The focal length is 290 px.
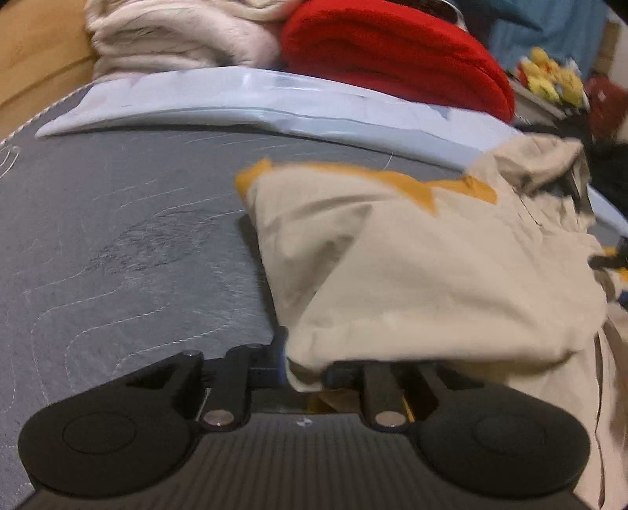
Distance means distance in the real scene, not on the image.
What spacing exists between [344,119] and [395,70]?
0.748 ft

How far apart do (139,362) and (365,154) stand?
1.256 feet

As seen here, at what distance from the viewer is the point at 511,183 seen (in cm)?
33.8

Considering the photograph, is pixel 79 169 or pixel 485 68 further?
pixel 485 68

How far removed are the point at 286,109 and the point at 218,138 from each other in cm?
11.1

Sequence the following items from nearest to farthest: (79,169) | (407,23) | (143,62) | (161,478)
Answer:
(161,478) → (79,169) → (407,23) → (143,62)

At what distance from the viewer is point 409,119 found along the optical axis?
0.433 meters

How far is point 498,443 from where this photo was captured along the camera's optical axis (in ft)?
0.142

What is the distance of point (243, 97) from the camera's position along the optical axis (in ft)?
1.327

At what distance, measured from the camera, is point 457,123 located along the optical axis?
17.69 inches

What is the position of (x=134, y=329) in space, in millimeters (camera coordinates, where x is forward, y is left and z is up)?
(192, 140, -53)

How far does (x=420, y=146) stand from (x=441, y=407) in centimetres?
43.5

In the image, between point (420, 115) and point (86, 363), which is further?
point (420, 115)

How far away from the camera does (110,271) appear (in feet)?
0.725

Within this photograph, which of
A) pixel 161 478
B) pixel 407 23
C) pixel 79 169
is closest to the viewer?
pixel 161 478

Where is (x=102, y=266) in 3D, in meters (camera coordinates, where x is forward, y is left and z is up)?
(0.223, 0.199, -0.004)

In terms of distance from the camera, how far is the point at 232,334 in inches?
8.03

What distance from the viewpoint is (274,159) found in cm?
36.0

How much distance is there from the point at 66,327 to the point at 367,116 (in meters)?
0.476

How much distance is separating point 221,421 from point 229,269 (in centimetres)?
19.3

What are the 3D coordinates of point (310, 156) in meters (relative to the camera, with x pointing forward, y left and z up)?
(0.376, 0.003, 0.143)

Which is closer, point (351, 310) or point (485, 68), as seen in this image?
point (351, 310)

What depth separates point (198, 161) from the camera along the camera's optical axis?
1.115ft
